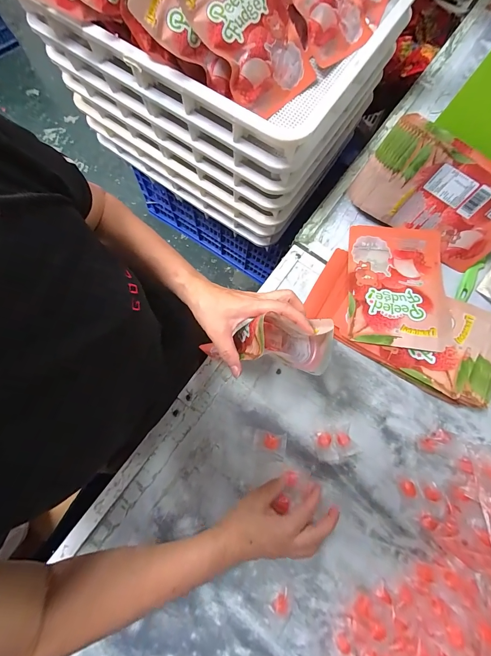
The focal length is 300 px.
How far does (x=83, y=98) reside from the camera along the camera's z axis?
628 millimetres

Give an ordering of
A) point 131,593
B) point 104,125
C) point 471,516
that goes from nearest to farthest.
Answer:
point 131,593 → point 471,516 → point 104,125

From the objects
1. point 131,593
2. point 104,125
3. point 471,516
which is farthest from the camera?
point 104,125

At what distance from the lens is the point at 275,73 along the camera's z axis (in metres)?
0.421

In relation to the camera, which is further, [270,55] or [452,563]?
[452,563]

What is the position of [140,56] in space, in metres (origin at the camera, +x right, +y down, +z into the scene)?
(-0.167, -0.433, 0.404)

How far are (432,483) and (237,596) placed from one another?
1.098 ft

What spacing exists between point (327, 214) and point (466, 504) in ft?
1.767

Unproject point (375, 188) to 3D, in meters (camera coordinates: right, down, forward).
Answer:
(0.242, -0.267, 0.526)

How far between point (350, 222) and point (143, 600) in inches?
25.77

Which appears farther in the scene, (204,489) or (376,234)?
(376,234)

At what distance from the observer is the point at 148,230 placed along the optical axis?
41.8cm

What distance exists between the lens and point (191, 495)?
506mm

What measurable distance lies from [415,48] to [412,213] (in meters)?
0.560

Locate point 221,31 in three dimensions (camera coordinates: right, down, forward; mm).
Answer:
(-35, -428, 362)

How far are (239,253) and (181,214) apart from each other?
27.0cm

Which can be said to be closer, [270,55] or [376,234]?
[270,55]

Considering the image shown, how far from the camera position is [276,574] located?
0.499 metres

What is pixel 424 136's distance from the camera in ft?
1.484

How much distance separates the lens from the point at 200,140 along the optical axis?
20.52 inches

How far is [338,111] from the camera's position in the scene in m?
0.471

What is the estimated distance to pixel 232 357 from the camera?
360mm

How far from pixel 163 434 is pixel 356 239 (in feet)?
1.595
